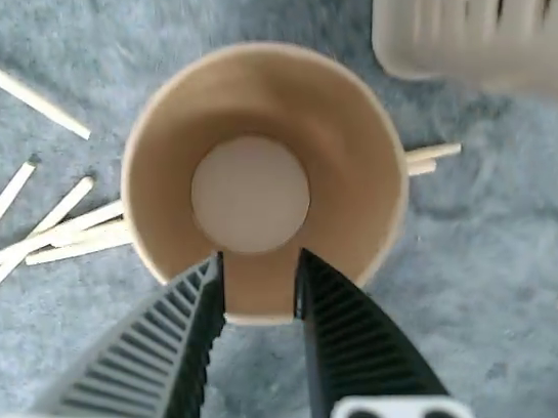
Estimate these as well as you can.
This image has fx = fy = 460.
- Compute the depth of the brown paper cup at (260,178) in camera coordinates. In m, please. Return JSON.
- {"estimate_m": 0.212}
- Compare pixel (232,391) with pixel (354,71): which one is closer to the camera? Return JSON.
- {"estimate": "pixel (354,71)"}
- Quick one: depth of pixel (33,393)? In m, please. Return JSON.
- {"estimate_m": 0.249}
- Pixel (319,235) is how far from the camera? In m, please. Return JSON.
- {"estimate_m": 0.199}
